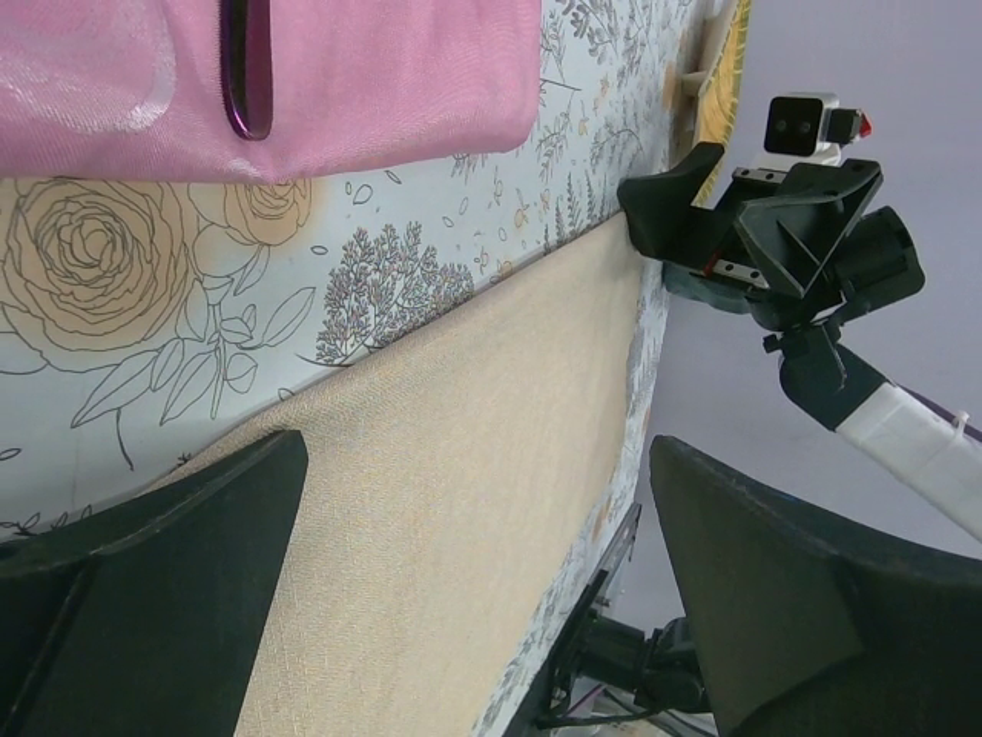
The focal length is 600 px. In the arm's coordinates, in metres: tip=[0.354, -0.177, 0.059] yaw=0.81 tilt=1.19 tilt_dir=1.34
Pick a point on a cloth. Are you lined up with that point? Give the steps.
Cloth: pixel (384, 83)
Going straight down, the gripper lands at: (337, 415)
Offset right in the image ≈ 0.014 m
Offset up in the image ≈ 0.084 m
Image right, in the arm's axes = (cos(yaw), sin(yaw)) = (cos(0.81), sin(0.81)) = (0.689, 0.724)
Image up, in the arm's axes = (-sin(yaw), cos(yaw)) = (-0.724, 0.689)
Move = offset right × image right + offset up × image up = 0.014 × (0.689, 0.724) + 0.084 × (-0.724, 0.689) = (-0.051, 0.068) m
Goal = tip + move = (0.354, -0.177) + (-0.051, 0.068) = (0.303, -0.109) m
Distance to move = √((-0.051)² + 0.068²) = 0.085 m
Lined up (within 0.02 m)? 0.085 ≥ 0.02, so no
